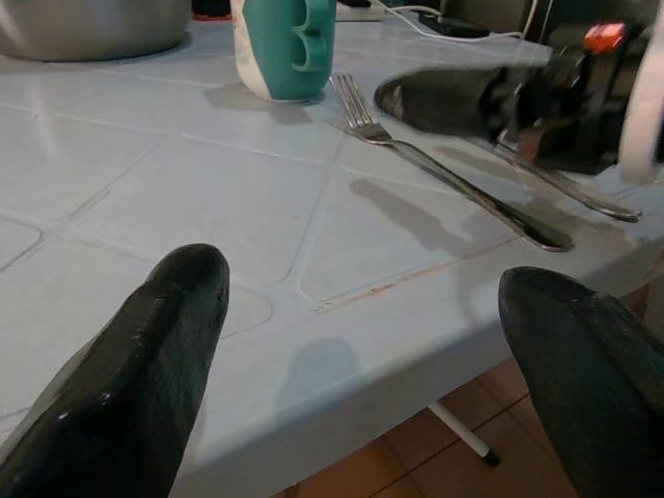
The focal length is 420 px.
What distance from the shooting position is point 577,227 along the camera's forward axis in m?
0.204

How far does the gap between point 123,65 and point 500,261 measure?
39.8 centimetres

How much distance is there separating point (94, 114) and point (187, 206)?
0.514 ft

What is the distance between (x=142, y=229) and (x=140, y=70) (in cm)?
27.8

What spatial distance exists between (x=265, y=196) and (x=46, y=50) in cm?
33.2

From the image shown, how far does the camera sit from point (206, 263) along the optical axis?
0.291 feet

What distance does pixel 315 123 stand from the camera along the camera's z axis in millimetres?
294

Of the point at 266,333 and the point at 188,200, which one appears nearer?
the point at 266,333

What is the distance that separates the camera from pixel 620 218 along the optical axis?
0.212 m

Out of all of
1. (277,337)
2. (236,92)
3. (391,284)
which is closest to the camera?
(277,337)

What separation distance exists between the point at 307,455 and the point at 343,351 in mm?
33

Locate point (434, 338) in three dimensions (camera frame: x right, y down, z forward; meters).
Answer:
(0.033, 0.031, 0.144)

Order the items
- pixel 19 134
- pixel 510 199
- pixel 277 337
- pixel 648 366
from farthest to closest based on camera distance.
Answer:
pixel 19 134 → pixel 510 199 → pixel 277 337 → pixel 648 366

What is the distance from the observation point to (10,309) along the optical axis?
0.144m

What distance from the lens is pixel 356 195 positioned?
21.8 centimetres

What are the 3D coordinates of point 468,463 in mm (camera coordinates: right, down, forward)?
(264, 430, 838)

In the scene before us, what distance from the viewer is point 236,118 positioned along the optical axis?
11.70 inches

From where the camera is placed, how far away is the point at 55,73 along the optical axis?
0.375m

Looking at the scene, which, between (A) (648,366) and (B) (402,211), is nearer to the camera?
(A) (648,366)

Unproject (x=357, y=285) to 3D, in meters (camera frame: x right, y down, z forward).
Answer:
(0.008, 0.014, 0.163)

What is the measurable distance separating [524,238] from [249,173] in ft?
0.474

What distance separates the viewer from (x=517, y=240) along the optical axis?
0.193m

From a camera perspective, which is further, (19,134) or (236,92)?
(236,92)
